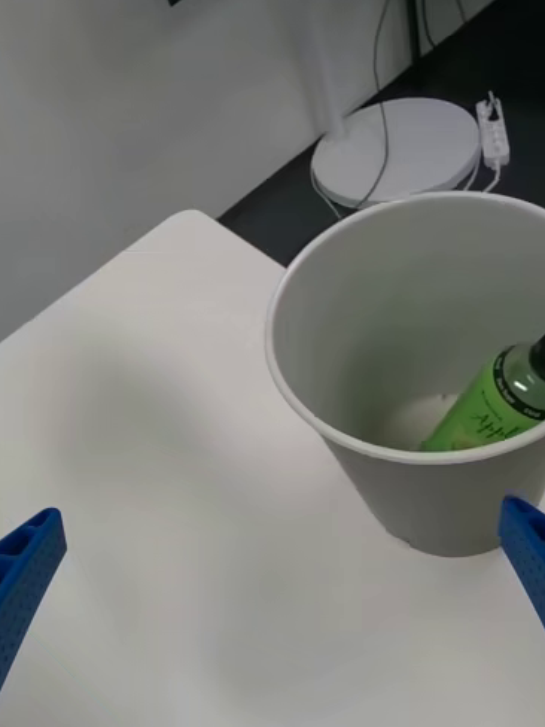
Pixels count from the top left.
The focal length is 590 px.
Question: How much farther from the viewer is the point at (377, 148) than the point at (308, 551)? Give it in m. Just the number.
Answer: 1.46

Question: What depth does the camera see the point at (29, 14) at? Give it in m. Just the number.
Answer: 1.30

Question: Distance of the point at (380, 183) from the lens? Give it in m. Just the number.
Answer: 1.86

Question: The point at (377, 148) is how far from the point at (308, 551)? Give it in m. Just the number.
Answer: 1.75

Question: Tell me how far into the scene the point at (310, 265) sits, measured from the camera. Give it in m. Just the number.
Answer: 0.41

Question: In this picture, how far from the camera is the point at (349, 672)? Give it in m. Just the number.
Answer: 0.45

